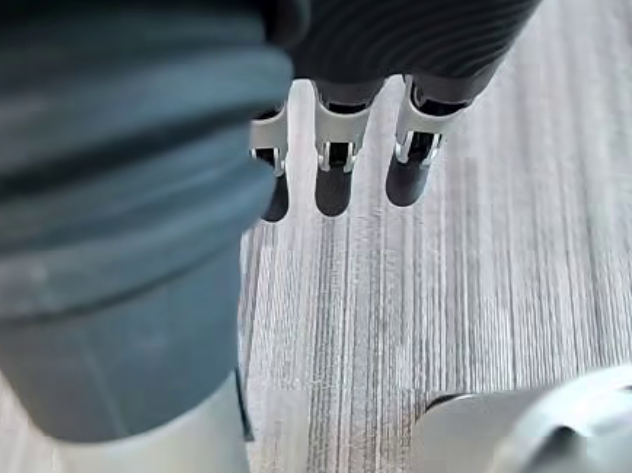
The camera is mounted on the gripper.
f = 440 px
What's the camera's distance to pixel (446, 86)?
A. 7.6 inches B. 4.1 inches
B.
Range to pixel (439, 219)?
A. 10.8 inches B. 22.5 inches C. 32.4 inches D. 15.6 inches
B.
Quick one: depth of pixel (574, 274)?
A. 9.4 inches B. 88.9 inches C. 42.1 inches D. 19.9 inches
D.
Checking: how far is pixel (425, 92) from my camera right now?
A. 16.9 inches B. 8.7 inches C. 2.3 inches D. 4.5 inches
D.
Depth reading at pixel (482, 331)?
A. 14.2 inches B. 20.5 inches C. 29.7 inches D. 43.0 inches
B.
